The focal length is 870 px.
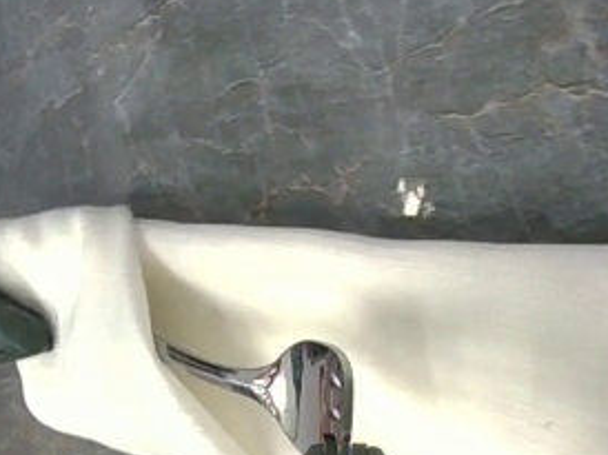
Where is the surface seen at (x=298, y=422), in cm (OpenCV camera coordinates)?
(-0.1, 3.9, 16.9)

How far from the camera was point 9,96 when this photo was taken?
0.356 meters

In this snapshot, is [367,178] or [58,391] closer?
[367,178]

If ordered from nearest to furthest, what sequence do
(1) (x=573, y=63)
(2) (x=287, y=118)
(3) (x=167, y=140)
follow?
(1) (x=573, y=63) → (2) (x=287, y=118) → (3) (x=167, y=140)

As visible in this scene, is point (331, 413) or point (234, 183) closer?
point (331, 413)

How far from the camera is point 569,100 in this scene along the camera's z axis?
0.183 metres

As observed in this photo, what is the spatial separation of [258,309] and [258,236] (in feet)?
0.063

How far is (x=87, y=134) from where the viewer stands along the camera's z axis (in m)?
0.319

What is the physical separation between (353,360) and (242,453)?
0.169 feet

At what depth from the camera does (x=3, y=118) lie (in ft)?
1.191

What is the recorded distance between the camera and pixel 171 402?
0.799 ft

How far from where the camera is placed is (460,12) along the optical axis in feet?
0.659

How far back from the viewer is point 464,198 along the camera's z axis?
0.671 feet

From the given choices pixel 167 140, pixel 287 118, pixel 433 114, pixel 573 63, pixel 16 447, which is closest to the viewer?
pixel 573 63

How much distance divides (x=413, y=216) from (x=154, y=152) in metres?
0.109

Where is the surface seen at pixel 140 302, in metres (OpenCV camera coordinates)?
(-0.047, 0.022, 0.254)

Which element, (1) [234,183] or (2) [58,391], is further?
(2) [58,391]

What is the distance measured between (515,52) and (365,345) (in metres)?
0.073

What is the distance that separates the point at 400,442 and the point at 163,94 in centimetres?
14.3

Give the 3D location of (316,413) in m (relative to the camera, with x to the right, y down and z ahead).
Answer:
(0.002, 0.036, 0.165)

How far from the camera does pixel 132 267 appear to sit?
0.850 feet

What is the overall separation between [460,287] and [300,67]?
0.291 feet

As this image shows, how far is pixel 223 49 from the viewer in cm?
26.1
